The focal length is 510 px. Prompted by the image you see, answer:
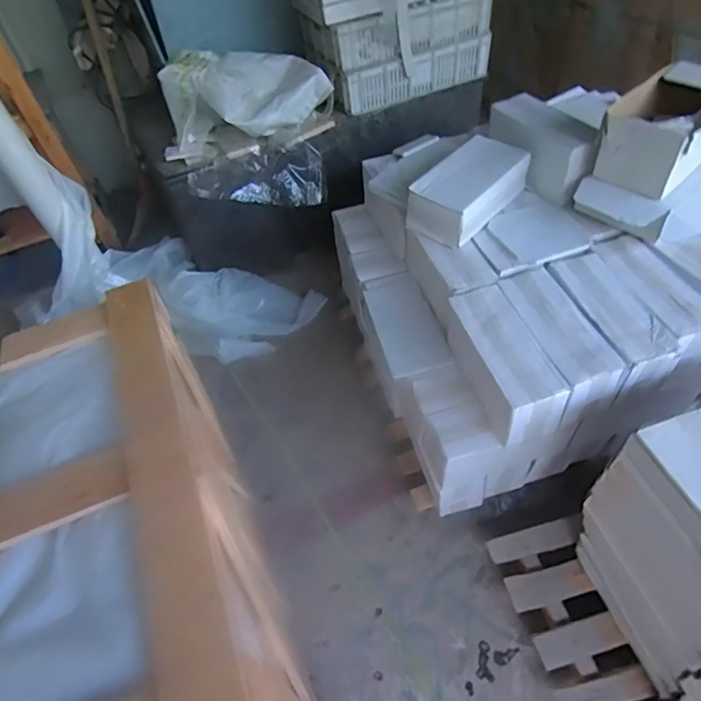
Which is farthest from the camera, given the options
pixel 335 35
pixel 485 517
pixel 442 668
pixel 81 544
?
pixel 335 35

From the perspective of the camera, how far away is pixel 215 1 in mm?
1803

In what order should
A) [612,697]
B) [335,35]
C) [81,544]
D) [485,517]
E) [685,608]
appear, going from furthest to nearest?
1. [335,35]
2. [485,517]
3. [612,697]
4. [685,608]
5. [81,544]

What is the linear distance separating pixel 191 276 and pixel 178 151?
424 mm

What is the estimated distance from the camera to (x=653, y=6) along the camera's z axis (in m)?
1.975

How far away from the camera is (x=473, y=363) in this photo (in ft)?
4.073

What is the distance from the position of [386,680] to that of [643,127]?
1.404 meters

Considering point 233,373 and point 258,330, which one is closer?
point 233,373

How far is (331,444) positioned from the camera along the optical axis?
158.6 cm

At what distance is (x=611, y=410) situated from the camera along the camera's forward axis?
1148mm

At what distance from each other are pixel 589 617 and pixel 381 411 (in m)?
0.759

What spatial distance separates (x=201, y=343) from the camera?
1744 mm

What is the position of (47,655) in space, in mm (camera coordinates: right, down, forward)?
(-328, 329, 546)

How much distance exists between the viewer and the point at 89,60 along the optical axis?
185.5 cm

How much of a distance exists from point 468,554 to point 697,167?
1136mm

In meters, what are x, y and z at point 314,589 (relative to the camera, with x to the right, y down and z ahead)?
(-0.092, 0.616, 1.300)

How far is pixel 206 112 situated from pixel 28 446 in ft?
4.391

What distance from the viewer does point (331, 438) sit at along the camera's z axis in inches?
62.99

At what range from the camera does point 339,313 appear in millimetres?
1853

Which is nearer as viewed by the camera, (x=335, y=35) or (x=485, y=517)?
(x=485, y=517)

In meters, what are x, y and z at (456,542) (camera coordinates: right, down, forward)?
(0.278, 0.503, 1.322)

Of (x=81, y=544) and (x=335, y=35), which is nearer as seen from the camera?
(x=81, y=544)

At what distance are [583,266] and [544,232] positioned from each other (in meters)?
0.148
